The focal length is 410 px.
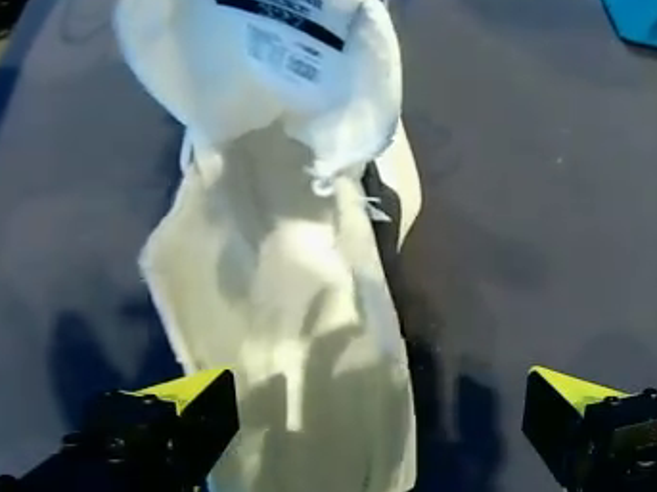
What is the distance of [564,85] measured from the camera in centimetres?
23.1

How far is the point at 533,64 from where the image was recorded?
0.238 meters

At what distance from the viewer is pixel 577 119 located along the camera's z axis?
0.225 m

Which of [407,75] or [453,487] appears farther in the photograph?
[407,75]

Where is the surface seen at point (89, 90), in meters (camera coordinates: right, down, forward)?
(-0.205, -0.124, 0.277)

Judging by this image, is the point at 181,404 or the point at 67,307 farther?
the point at 67,307

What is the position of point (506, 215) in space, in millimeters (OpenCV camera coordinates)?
(102, -17, 217)

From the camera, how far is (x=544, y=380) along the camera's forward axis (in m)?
0.089

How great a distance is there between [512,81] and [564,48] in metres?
0.063

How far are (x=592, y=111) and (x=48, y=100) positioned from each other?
1.454 ft

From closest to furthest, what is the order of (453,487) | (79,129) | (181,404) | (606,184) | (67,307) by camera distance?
(181,404), (453,487), (606,184), (67,307), (79,129)

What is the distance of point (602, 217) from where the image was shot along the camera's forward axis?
0.684 ft

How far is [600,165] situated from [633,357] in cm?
12.6

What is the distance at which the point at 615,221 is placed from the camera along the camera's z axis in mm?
207

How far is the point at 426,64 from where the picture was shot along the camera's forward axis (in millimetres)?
246

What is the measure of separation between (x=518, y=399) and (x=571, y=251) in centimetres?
9.2

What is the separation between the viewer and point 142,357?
0.729 feet
